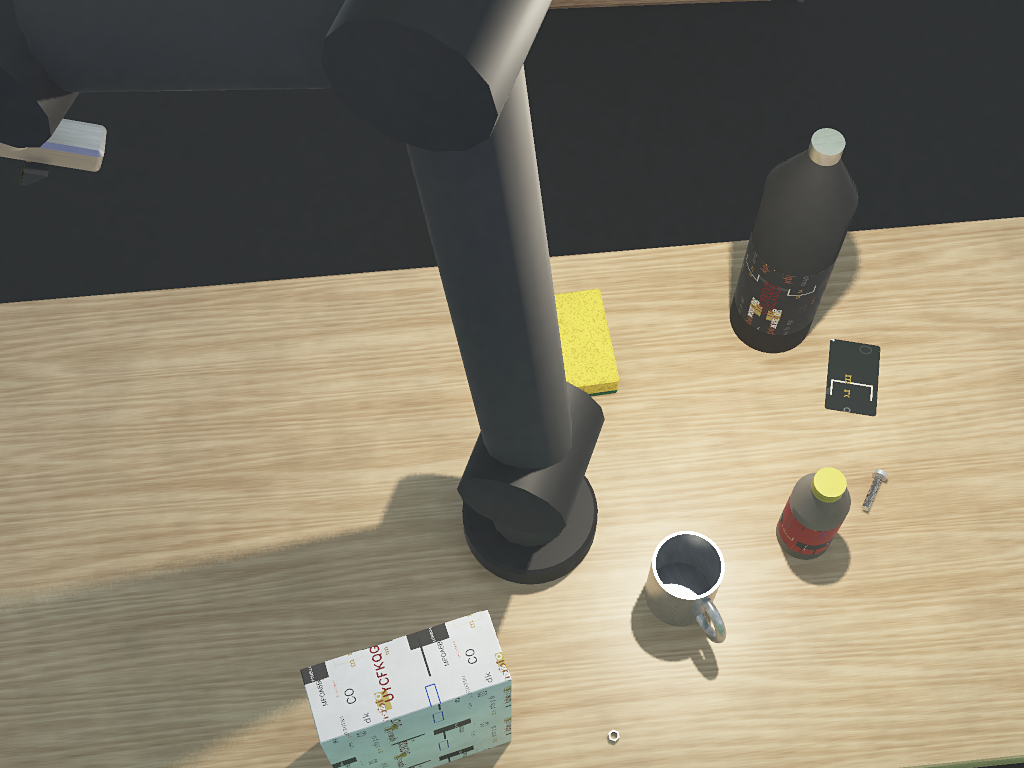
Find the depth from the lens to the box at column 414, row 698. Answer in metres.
1.09
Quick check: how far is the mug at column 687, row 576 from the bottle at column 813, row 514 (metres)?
0.15
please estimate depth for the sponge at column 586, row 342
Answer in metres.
1.45
